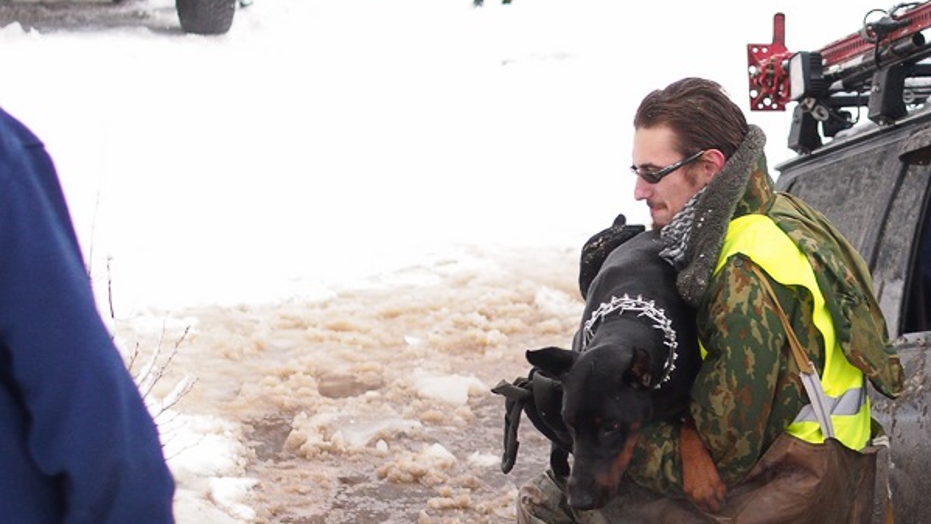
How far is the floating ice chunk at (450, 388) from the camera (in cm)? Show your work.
Edge pixels: (411, 384), (488, 391)
Physical size ≈ 33.0 cm
Size in pixels = √((488 − 411)² + (391 − 384)²) = 77 px
Focal length ≈ 1790 px
Depth = focal length × physical size ÷ size in pixels = 1790 × 33.0 ÷ 77 = 767.1 cm
